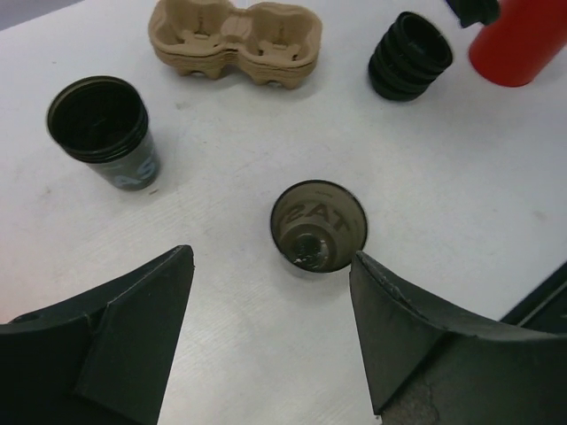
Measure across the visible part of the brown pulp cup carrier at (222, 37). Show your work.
Physical span ≈ 20.9 cm
Edge pixels: (149, 28), (318, 50)
Apparent span = √((318 - 149)² + (50 - 28)²) = 170 px
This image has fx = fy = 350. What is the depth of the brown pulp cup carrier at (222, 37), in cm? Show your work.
Depth = focal length · physical span / apparent span = 350 · 20.9 / 170 = 43.0 cm
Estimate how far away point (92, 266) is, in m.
0.381
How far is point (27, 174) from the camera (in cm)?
41.7
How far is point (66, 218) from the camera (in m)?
0.400
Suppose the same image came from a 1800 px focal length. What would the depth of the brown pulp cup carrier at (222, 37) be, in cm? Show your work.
Depth = focal length · physical span / apparent span = 1800 · 20.9 / 170 = 221.3 cm
